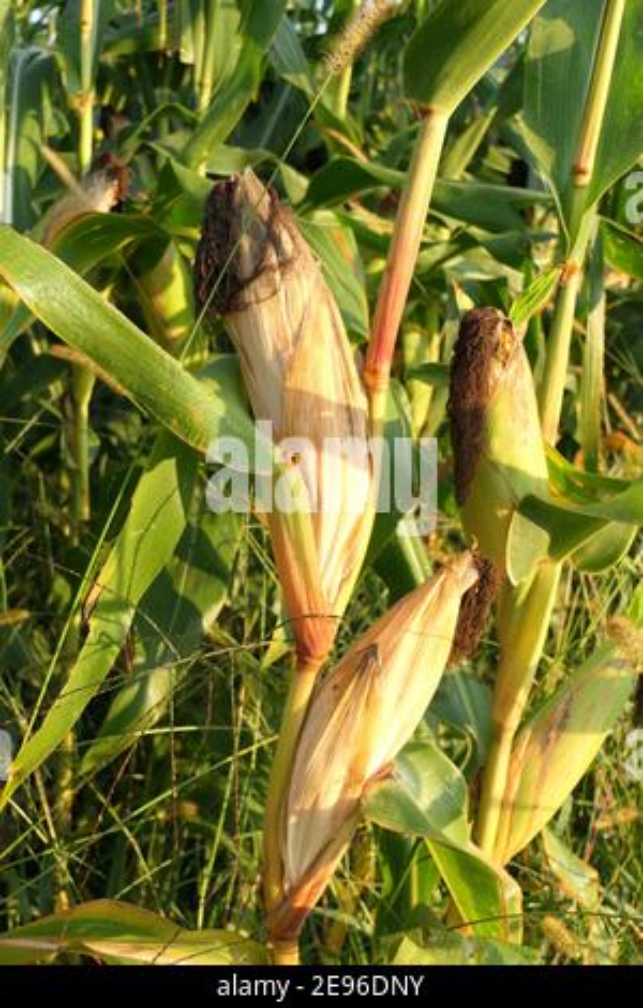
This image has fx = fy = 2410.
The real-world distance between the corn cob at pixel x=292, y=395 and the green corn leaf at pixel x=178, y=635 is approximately 27.9 centimetres.
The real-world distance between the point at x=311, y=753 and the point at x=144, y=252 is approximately 43.2 centimetres.
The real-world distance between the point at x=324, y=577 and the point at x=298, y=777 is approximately 9.8 centimetres.
